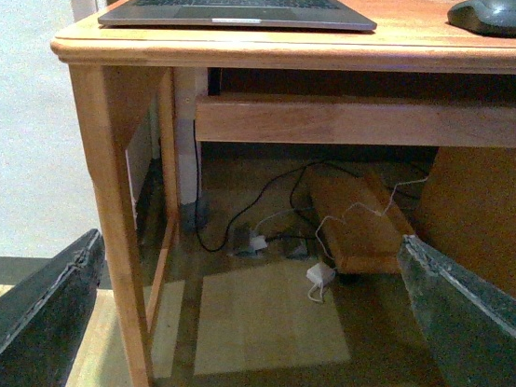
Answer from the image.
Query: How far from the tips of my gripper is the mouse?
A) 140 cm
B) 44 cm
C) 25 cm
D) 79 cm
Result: B
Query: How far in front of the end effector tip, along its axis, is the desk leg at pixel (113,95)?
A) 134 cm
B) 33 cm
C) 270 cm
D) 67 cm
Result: B
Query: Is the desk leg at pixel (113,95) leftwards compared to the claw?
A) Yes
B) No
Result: A
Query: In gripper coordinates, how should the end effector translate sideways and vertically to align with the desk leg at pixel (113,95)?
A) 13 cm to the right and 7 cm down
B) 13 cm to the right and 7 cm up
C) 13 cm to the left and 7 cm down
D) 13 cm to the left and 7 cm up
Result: C
